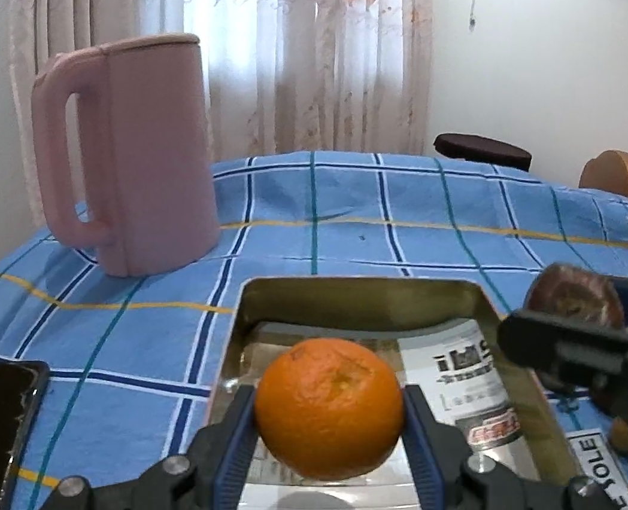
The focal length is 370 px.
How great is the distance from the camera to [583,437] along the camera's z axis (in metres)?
0.15

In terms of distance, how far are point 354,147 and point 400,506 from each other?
1783 millimetres

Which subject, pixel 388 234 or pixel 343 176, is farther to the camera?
pixel 343 176

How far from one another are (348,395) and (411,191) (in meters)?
0.35

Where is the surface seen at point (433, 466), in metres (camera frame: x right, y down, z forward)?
(0.028, 0.049, 0.071)

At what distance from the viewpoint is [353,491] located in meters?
0.14

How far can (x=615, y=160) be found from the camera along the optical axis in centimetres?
120.2

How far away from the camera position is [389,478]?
14.7 centimetres

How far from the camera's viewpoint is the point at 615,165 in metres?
1.20

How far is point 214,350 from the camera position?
0.23 m

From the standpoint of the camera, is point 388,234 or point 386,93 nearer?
point 388,234

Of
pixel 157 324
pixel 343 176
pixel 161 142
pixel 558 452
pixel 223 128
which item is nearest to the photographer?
pixel 558 452

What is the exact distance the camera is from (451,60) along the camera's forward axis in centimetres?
219.4

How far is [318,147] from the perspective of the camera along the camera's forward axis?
1455mm

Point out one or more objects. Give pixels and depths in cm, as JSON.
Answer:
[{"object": "blue checked tablecloth", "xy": [339, 204], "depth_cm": 40.9}, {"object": "shiny metal tray", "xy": [357, 287], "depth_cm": 22.3}, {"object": "orange", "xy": [329, 408], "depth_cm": 9.0}]

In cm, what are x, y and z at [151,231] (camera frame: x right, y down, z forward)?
(-14.4, -2.4, 30.5)

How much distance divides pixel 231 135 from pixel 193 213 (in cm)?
95.1

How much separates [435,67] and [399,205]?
238.2 cm
